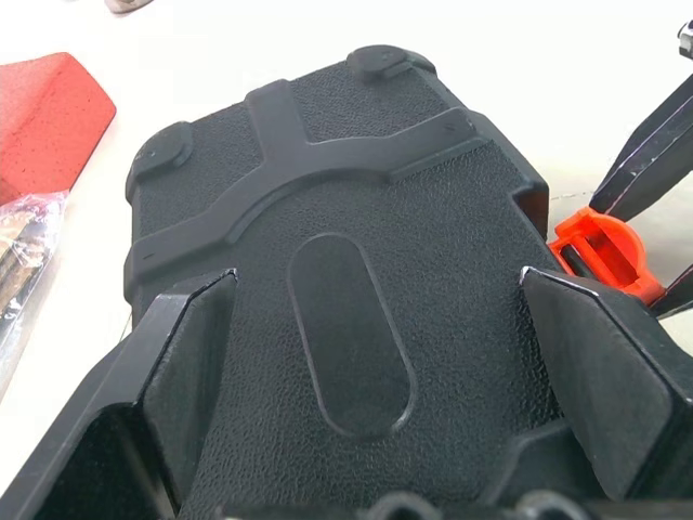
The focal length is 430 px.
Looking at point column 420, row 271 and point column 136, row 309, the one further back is point column 136, row 309.
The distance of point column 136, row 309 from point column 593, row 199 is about 0.14 metres.
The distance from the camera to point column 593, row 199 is 0.13 metres.
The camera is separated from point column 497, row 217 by 0.12 metres.
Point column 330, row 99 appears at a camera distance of 0.16 metres.
